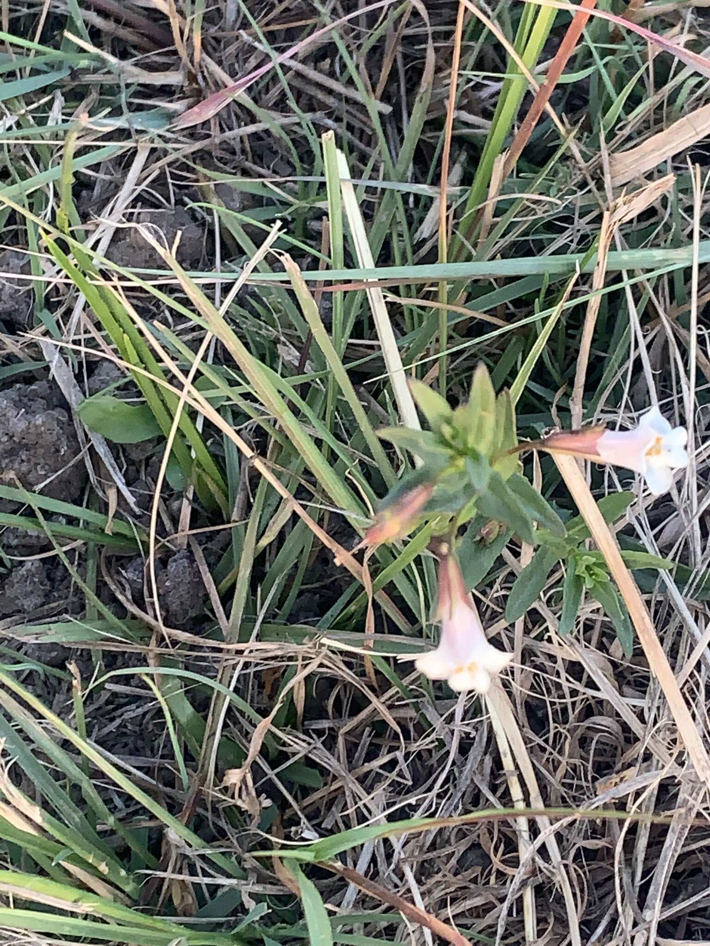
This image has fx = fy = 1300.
- the slender flower tube seen at (x=629, y=448) real-world length (centimetres): 2.9
- the bleached grass stalk seen at (x=378, y=302) aperture needed (centimetres): 0.3
- distance from the slender flower tube seen at (x=629, y=448) to the green leaf seen at (x=505, y=435) (centimetres): 2.4
